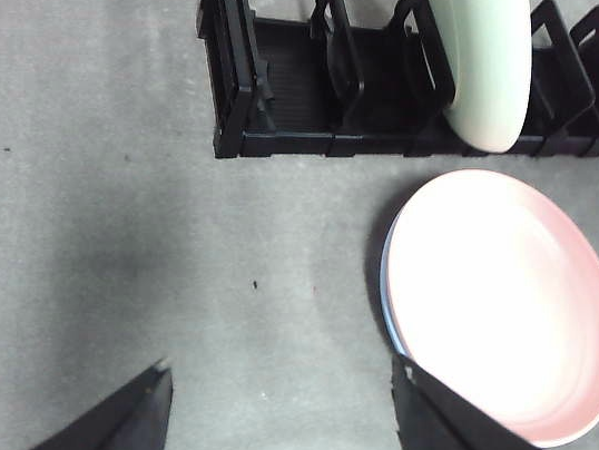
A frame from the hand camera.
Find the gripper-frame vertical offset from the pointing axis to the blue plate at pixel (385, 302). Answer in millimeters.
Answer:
Down: 81 millimeters.
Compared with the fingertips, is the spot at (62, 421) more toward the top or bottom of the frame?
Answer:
Bottom.
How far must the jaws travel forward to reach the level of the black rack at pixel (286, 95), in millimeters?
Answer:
301 millimeters.
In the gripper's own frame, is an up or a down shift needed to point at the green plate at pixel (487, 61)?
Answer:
Up.
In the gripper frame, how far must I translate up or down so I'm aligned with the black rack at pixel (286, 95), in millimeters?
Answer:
Up: 47 millimeters.
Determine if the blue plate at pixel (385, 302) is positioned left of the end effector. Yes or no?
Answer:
No.
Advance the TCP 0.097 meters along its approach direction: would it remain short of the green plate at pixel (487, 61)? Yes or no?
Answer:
Yes.
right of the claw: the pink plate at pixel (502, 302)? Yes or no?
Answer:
Yes.
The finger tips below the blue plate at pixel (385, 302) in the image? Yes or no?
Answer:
Yes.
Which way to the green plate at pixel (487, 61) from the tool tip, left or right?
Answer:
Right.
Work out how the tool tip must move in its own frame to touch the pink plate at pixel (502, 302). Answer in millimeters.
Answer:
Right: 168 millimeters, then down: 103 millimeters, then forward: 247 millimeters.
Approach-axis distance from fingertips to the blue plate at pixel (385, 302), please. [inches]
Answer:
8.0 inches.
